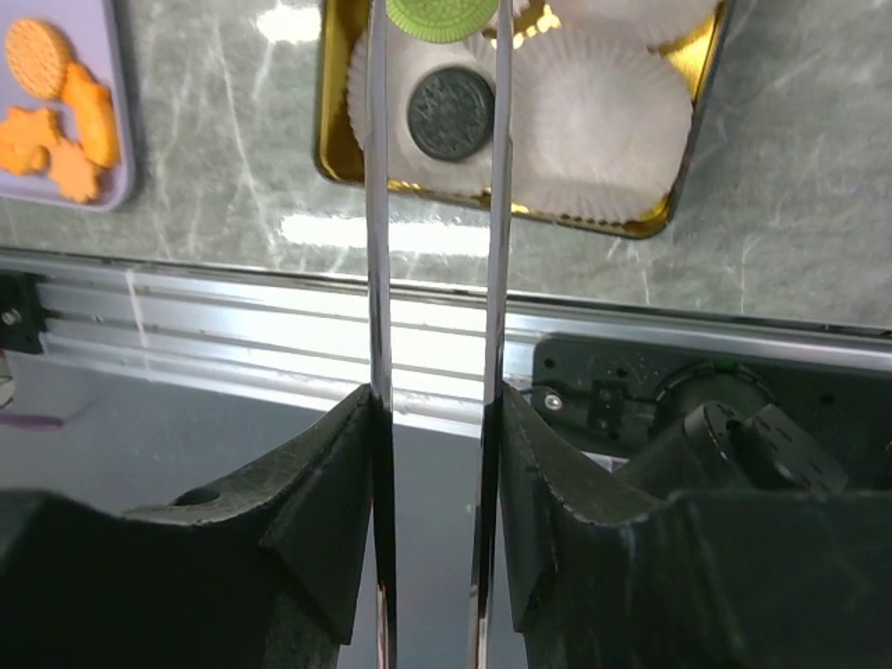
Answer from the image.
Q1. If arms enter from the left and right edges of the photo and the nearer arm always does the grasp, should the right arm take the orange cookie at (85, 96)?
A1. no

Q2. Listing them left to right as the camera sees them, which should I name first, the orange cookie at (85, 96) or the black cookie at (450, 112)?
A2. the orange cookie

